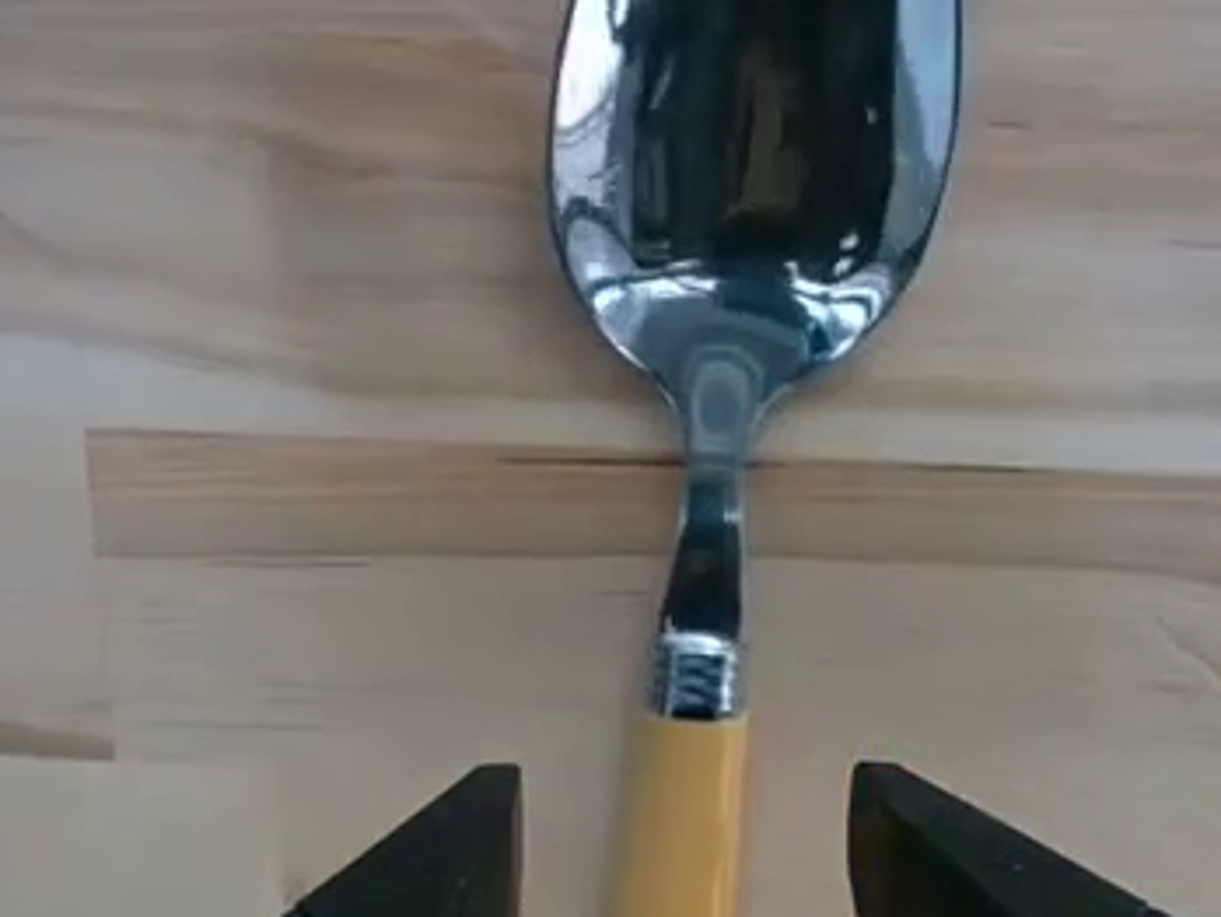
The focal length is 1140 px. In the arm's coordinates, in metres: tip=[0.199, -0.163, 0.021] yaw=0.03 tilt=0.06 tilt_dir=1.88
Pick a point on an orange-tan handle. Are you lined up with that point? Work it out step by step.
Orange-tan handle: pixel (683, 859)
Going straight down, the gripper lands at: (683, 712)
Error right in the image ~ 0.000 m
Error up in the image ~ -0.020 m
Image right, in the arm's axes = (cos(yaw), sin(yaw)) = (cos(0.03), sin(0.03)) = (1.000, 0.030)
Image up, in the arm's axes = (-sin(yaw), cos(yaw)) = (-0.030, 1.000)
Move = error right * image right + error up * image up = 0.000 * (1.000, 0.030) + (-0.020) * (-0.030, 1.000) = (0.001, -0.020) m
Goal = tip + move = (0.199, -0.163) + (0.001, -0.020) = (0.200, -0.183) m
Length of the move = sqrt(0.001**2 + (-0.020)**2) = 0.02002 m
Lined up (within 0.02 m)? 0.02002 >= 0.02, so no
